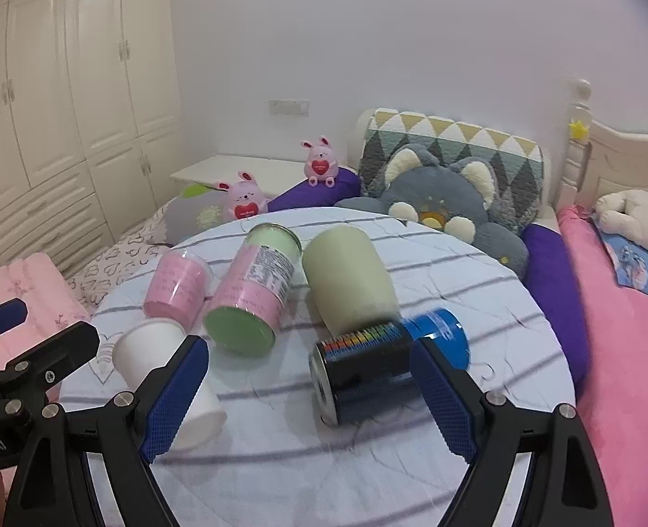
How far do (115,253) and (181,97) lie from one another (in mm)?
1191

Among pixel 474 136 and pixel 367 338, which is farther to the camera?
pixel 474 136

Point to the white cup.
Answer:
[158,363]

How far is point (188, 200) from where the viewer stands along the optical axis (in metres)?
1.176

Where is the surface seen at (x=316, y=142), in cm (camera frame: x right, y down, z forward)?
(-1.9, -39.6, 88.9)

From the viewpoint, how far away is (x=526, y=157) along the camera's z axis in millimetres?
739

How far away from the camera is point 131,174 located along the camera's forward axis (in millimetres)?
1499

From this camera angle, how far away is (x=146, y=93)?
136.0cm

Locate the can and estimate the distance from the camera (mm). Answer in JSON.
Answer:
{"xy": [380, 363], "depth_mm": 176}

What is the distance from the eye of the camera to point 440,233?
41.2 cm

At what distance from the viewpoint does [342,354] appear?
182 millimetres

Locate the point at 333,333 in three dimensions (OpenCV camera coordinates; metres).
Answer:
(0.008, 0.060, 0.242)

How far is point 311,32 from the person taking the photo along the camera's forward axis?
3.219ft

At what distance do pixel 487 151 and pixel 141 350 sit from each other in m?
1.015

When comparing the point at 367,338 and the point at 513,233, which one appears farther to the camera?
the point at 513,233

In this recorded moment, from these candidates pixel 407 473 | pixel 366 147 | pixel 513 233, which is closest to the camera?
pixel 407 473

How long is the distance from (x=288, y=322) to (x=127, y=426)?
22.8cm

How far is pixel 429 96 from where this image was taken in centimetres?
93.2

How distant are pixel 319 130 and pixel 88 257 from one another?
1.582 m
